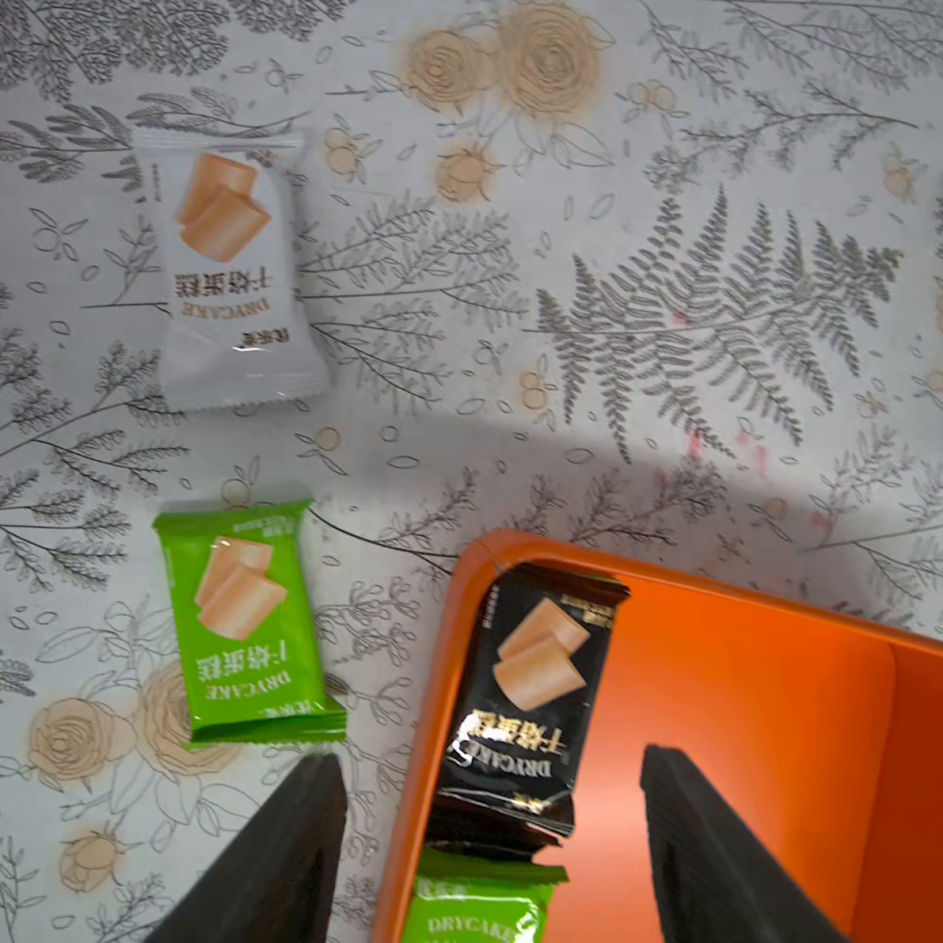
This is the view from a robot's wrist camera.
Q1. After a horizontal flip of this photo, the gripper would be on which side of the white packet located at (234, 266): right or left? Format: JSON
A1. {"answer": "left"}

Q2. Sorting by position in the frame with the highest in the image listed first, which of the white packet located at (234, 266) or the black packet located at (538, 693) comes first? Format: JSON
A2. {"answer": "the white packet"}

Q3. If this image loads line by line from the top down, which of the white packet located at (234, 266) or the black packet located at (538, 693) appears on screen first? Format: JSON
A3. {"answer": "the white packet"}

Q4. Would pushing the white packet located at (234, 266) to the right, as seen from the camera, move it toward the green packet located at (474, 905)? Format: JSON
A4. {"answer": "yes"}

